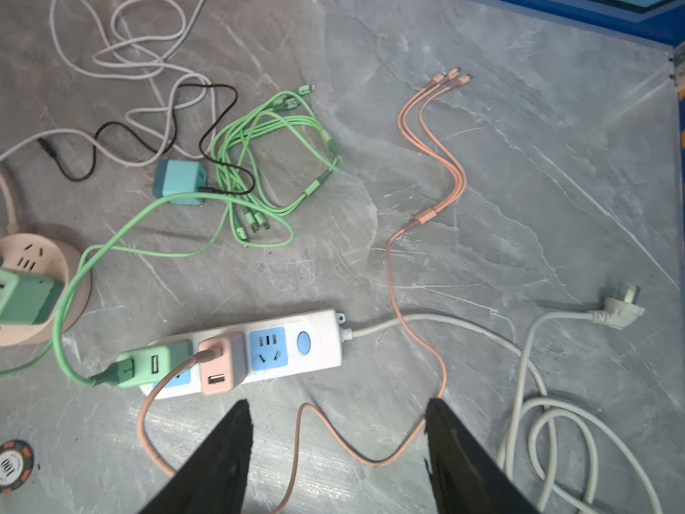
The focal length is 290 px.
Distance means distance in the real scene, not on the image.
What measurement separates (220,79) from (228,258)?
220mm

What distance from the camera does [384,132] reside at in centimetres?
36.1

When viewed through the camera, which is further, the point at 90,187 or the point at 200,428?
the point at 90,187

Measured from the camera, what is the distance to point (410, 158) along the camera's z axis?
35.7cm

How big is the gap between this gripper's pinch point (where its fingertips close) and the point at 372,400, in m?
0.228

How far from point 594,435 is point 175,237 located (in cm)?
48.9

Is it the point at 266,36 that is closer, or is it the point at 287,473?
the point at 287,473

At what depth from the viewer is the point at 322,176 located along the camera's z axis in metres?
0.334

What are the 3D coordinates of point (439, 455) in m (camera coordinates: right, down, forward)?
(0.028, 0.053, 0.084)

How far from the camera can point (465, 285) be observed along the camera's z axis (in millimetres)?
332

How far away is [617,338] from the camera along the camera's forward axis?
0.332m

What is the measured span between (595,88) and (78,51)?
687mm

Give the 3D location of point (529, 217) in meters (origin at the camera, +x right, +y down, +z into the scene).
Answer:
(0.227, -0.045, 0.353)

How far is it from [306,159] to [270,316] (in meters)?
0.177

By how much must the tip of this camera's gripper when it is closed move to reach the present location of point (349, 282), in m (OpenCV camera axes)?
(0.010, -0.021, 0.228)

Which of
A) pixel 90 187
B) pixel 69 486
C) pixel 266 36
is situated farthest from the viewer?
pixel 266 36

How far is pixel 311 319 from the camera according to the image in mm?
286

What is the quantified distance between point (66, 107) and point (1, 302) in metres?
0.240

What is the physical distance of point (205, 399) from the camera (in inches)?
11.52

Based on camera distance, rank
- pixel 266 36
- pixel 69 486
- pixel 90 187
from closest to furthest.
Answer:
pixel 69 486, pixel 90 187, pixel 266 36

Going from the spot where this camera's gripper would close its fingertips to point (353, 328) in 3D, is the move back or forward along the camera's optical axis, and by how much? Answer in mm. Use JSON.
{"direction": "forward", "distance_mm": 219}

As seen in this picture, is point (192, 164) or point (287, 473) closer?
point (287, 473)

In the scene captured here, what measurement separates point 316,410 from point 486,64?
1.512 ft

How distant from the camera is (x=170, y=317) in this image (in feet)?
0.999

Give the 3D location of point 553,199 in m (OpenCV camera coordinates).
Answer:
(0.262, -0.067, 0.359)

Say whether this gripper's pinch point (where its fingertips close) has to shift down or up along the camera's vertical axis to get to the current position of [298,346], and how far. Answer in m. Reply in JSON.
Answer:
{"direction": "down", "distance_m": 0.033}

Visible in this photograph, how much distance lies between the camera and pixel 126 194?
0.325 m
